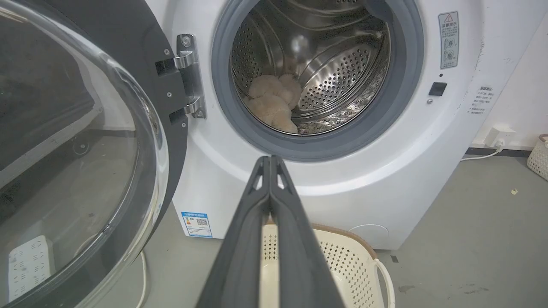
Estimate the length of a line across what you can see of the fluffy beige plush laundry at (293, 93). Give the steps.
True size ≈ 10.2 cm
Opposite edges: (286, 74), (297, 104)
Size in the image = sqrt((297 - 286)^2 + (104 - 74)^2) = 32 px
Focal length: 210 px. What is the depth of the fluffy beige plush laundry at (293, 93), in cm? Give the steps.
Depth = focal length * true size / size in the image = 210 * 10.2 / 32 = 66.9 cm
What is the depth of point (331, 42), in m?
0.641
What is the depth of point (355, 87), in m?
0.674
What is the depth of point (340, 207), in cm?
47.7
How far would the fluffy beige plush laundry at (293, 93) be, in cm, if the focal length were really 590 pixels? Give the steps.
Depth = focal length * true size / size in the image = 590 * 10.2 / 32 = 188.1 cm
